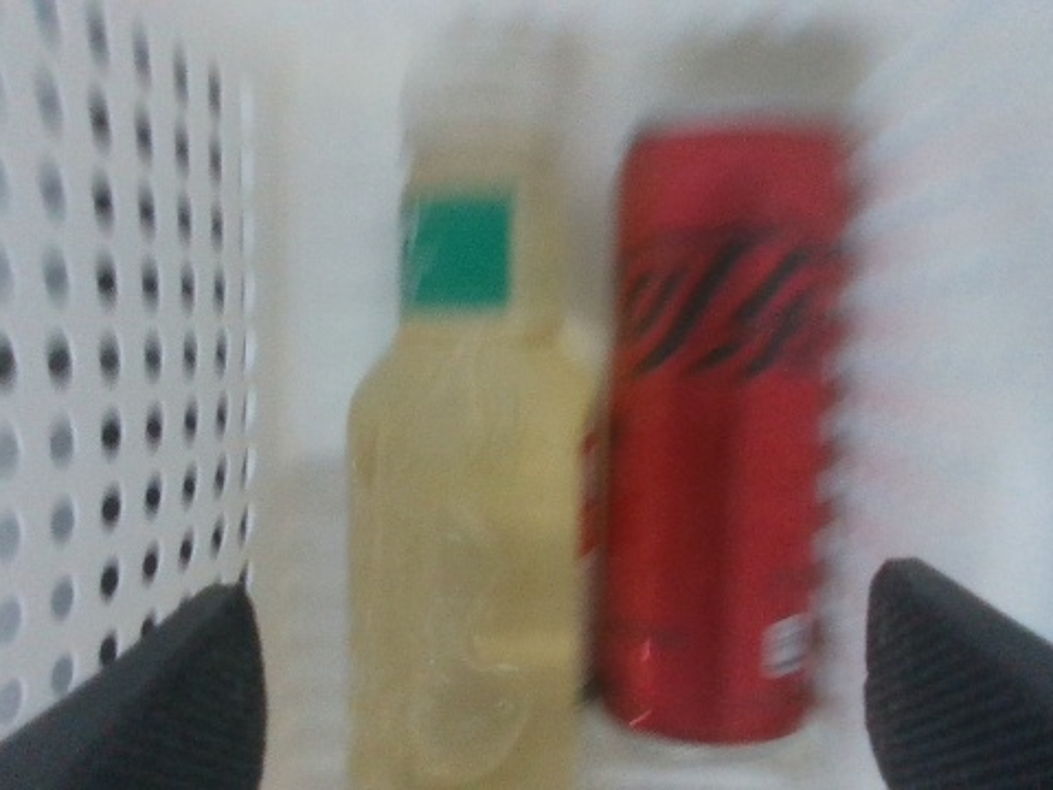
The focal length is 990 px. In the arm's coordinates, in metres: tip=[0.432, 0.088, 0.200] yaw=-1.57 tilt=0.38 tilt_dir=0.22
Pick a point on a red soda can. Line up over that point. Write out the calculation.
Red soda can: at (718, 442)
Where the gripper would land: (607, 527)
Error right in the picture ~ 0.025 m
Error up in the picture ~ 0.020 m
Picture right, in the arm's axes = (cos(yaw), sin(yaw)) = (cos(-1.57), sin(-1.57)) = (0.001, -1.000)
Picture up, in the arm's axes = (-sin(yaw), cos(yaw)) = (1.000, 0.001)
Move = error right * picture right + error up * picture up = 0.025 * (0.001, -1.000) + 0.020 * (1.000, 0.001) = (0.020, -0.025) m
New position = tip + move = (0.432, 0.088) + (0.020, -0.025) = (0.452, 0.063) m
Distance to move = sqrt(0.020**2 + (-0.025)**2) = 0.032 m
Already lined up (within 0.02 m)? 0.032 >= 0.02, so no
